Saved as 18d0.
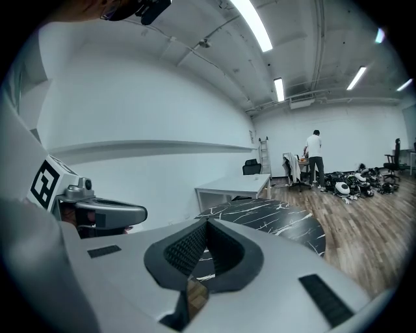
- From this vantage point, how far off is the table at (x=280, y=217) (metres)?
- About 0.49m.
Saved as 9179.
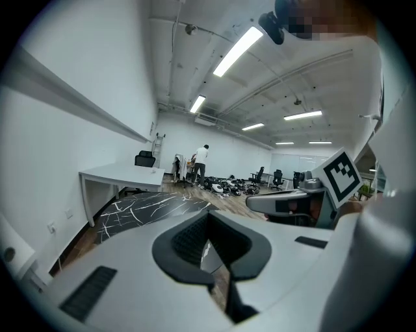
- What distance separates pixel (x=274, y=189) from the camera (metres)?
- 4.60m or so.
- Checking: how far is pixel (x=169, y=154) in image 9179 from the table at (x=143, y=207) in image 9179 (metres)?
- Just about 4.19m.
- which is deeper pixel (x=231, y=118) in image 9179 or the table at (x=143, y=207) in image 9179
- Pixel (x=231, y=118) in image 9179 is more distant.
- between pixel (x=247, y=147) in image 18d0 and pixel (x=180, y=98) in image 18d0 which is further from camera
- Pixel (x=247, y=147) in image 18d0 is farther.
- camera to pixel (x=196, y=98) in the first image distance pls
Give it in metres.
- It's roughly 1.65m from the lens.
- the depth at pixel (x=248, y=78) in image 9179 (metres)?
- Around 2.08m.
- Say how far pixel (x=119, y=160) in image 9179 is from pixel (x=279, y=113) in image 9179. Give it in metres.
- Somewhere around 5.75m.
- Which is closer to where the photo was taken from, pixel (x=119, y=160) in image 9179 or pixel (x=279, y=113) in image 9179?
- The nearer one is pixel (x=119, y=160) in image 9179.
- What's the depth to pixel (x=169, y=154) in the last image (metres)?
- Its depth is about 4.44m.
